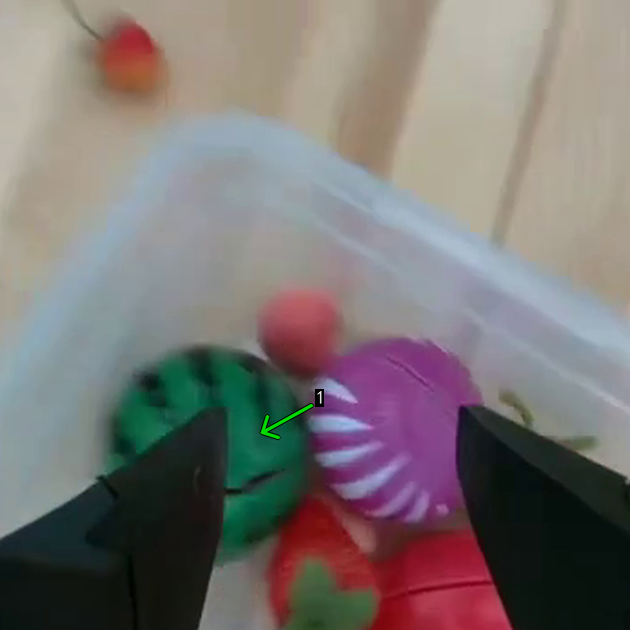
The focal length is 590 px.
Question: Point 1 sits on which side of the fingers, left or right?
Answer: Left.

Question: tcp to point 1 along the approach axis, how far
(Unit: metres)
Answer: Approx. 0.035 metres.

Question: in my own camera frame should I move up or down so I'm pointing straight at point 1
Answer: Down.

